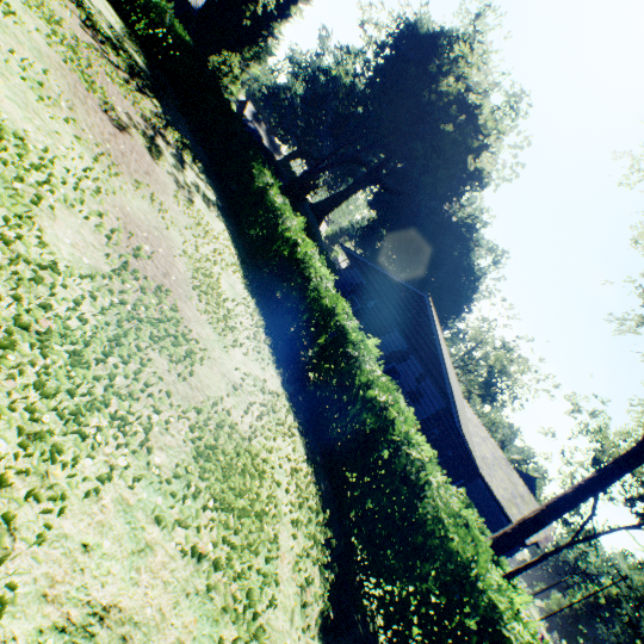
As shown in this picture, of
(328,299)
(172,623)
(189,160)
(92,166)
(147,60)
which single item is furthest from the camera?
(147,60)

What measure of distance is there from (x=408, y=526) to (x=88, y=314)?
758 cm

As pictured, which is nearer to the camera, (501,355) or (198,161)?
(198,161)

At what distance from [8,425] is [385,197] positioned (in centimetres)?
5764

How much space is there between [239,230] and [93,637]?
48.3ft

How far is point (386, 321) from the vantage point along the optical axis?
19.8 metres

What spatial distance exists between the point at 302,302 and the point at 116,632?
10.3 meters

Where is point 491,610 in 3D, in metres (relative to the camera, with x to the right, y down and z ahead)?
(3.24, 5.46, 7.12)

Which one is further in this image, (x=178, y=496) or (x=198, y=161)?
(x=198, y=161)

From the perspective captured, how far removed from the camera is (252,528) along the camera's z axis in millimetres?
5139

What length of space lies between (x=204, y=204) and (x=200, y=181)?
7.09ft

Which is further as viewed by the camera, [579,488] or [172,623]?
[579,488]

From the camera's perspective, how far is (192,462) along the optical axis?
478 cm

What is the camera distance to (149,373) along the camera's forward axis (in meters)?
4.97

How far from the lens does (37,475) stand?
3.01m

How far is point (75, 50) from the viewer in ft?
32.3

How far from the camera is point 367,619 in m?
8.73

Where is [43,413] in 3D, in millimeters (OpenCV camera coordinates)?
(-2337, 768, 3283)

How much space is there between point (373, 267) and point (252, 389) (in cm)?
1492

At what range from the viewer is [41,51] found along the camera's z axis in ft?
26.5

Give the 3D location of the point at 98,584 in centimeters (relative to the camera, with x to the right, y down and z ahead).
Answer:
(-173, 204, 300)

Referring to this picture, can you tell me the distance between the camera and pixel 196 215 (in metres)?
11.4

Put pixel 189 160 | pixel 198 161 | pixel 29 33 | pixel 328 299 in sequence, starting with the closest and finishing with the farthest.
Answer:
pixel 29 33, pixel 328 299, pixel 189 160, pixel 198 161
